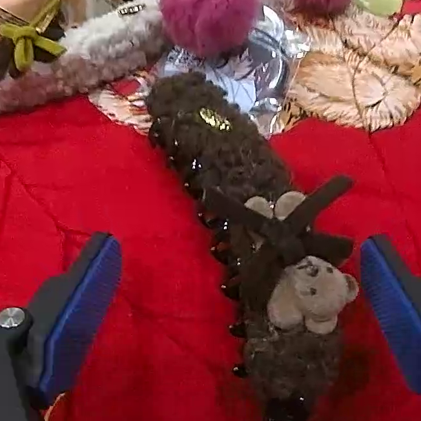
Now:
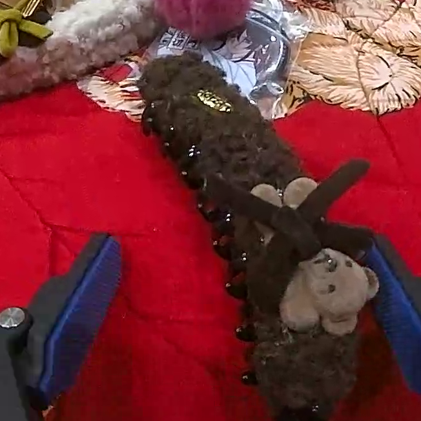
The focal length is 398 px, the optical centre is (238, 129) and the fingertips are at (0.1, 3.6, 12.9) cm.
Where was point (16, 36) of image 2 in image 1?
[31, 52]
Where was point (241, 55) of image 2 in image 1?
[243, 73]
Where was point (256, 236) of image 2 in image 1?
[249, 243]
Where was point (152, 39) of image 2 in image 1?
[160, 55]
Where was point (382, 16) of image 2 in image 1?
[379, 35]
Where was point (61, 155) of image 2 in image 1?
[73, 164]
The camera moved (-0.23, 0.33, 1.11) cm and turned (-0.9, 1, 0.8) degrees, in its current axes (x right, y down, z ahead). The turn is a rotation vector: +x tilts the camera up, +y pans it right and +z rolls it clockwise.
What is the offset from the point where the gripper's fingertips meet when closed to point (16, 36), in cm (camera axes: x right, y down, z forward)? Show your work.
Match in image 1: (31, 52)
Lens distortion: too large to triangulate
Depth by eye ≈ 13.8 cm
Right of the camera ≈ -8.9 cm
Down from the camera ≈ -3.7 cm
Offset = (right, down, depth) - fingertips = (-8.9, -3.7, 13.8) - (0.1, 3.6, 12.9) = (-9.0, -7.3, 0.9) cm
Would closing now pinch that exact spot? no
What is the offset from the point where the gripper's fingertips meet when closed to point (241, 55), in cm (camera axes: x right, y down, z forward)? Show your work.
Match in image 1: (243, 73)
Lens distortion: small
Without the rotation = (243, 73) rotated by (0.9, -1, -0.8) degrees = (235, 67)
Disparity in y = 67 - 55 = 12 px
Pixels from centre = 67 - 129 = -62 px
Depth = (focal length · move down - pixels from centre · move ahead) / disparity = (398 · 0.33 - (-62) · 1.11) / 12 = (131.34 - (-68.82)) / 12 = 200.16 / 12 = 16.7 cm
Right of the camera = (x - centre x) · depth / focal length = (241 - 238) · 16.7 / 398 = 0.1 cm
Down from the camera = (y - centre y) · depth / focal length = (55 - 129) · 16.7 / 398 = -3.1 cm
Offset = (right, down, depth) - fingertips = (0.1, -3.1, 16.7) - (0.1, 3.6, 12.9) = (0.0, -6.7, 3.8) cm
Would closing now pinch that exact spot? no
